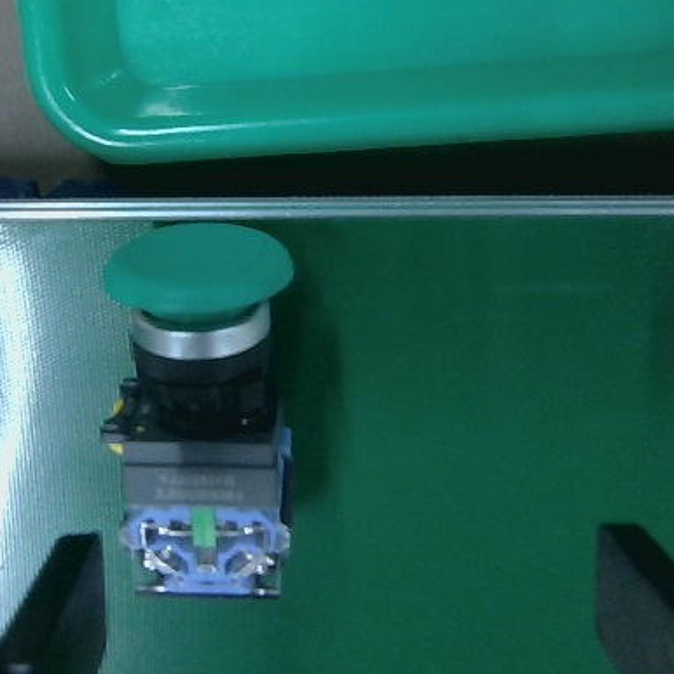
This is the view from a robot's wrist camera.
Laterally, the green button at column 198, row 414 lies away from the gripper tips by 0.03 meters to the left.
The green button at column 198, row 414 lies at roughly 0.17 meters from the camera.
